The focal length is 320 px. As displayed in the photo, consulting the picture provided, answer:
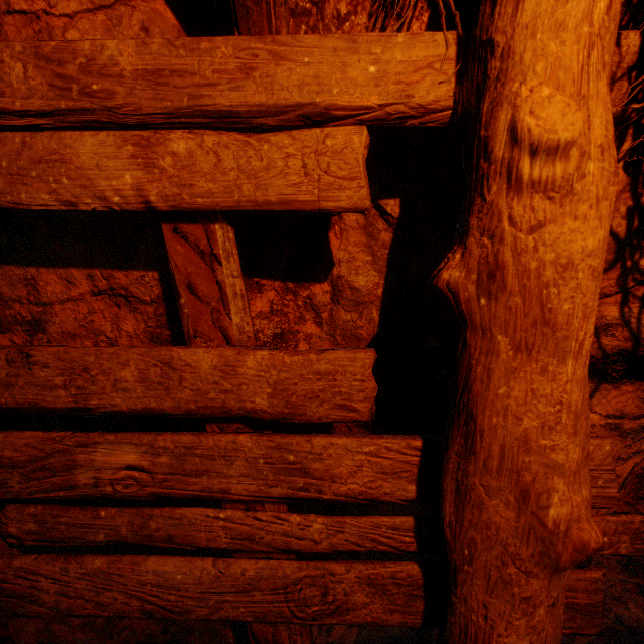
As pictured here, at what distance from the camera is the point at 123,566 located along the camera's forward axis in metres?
1.19

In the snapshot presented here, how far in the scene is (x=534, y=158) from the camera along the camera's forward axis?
0.71 meters

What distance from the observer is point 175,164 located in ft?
3.37

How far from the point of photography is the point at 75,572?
1.19 m

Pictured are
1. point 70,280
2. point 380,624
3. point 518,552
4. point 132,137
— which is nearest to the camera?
point 518,552

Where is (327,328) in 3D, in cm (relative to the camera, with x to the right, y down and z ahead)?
(3, 3, 163)

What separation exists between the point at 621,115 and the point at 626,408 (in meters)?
1.26

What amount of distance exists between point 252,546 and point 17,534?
0.87 meters

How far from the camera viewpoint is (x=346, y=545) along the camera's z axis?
45.7 inches

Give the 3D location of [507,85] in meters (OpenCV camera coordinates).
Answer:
(0.45, -0.58, 0.78)

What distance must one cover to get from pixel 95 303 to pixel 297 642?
66.0 inches

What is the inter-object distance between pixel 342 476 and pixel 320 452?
0.12 metres

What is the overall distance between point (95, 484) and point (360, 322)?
124 cm

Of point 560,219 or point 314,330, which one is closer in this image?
point 560,219

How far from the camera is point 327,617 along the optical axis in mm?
1182

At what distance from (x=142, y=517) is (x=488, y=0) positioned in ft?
6.29

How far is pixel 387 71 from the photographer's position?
987 mm

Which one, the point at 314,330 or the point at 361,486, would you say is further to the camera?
the point at 314,330

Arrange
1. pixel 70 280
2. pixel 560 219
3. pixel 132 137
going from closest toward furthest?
1. pixel 560 219
2. pixel 132 137
3. pixel 70 280

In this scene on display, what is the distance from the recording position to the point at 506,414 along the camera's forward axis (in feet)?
2.67

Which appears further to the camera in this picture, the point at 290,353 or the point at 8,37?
the point at 8,37

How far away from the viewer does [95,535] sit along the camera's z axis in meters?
1.18

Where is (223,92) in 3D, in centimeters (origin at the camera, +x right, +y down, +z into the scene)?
(-31, -72, 100)
